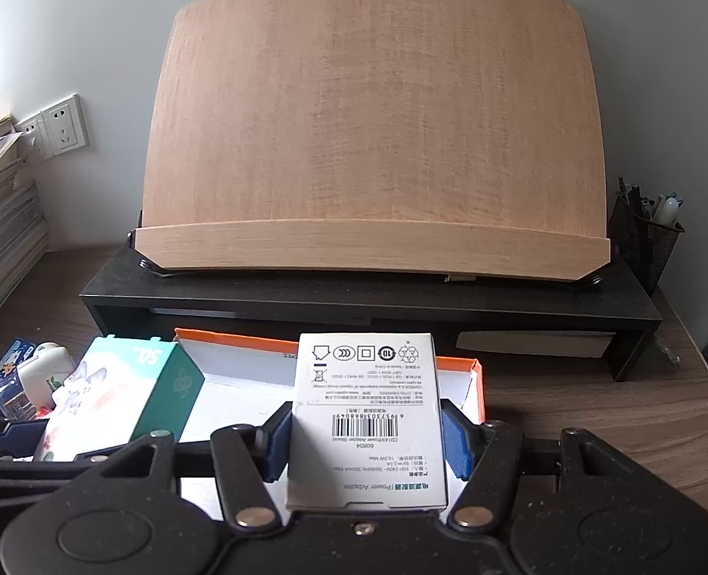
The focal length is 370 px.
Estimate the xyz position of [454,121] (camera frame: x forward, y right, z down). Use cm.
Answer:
(25.2, 7.3, -12.5)

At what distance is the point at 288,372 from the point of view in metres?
0.265

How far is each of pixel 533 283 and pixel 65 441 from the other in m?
0.303

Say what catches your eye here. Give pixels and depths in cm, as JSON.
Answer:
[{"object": "black riser", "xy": [363, 304], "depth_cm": 24.0}, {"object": "white power adapter box", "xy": [368, 419], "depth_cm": 12.0}, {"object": "pen holder", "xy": [643, 239], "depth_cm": 31.9}]

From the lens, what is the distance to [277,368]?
0.870 ft

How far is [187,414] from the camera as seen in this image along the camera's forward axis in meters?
0.157

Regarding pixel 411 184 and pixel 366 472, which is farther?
pixel 411 184

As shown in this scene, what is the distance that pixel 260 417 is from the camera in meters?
0.255

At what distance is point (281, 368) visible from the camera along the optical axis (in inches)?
10.39

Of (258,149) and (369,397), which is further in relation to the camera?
(258,149)

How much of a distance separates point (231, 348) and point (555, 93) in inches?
12.77

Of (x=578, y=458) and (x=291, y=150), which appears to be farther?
(x=291, y=150)

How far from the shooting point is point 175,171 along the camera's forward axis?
10.99 inches

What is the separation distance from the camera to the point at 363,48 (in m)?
0.254

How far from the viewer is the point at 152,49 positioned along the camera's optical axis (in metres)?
0.326

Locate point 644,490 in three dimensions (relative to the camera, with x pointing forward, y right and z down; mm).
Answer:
(48, 57, 38)

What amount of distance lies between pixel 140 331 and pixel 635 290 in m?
0.462

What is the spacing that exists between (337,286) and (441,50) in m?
0.205
